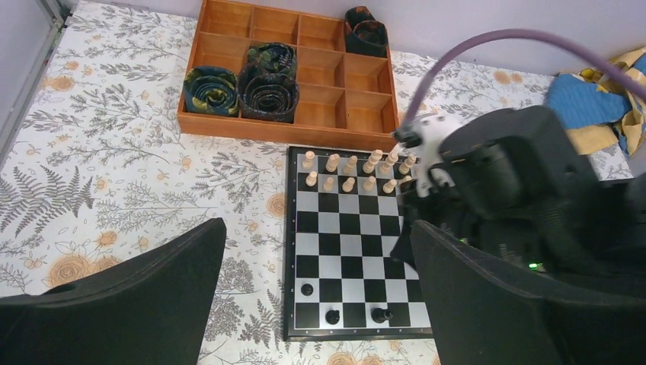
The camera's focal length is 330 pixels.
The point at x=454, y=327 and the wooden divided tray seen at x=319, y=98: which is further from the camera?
the wooden divided tray seen at x=319, y=98
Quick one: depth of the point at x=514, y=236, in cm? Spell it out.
twenty-two centimetres
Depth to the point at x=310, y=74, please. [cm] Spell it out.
sixty-one centimetres
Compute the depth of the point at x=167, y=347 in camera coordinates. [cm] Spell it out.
nine centimetres
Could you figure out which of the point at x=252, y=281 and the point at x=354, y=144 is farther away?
the point at x=354, y=144
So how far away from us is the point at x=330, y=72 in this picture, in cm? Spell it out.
sixty-two centimetres
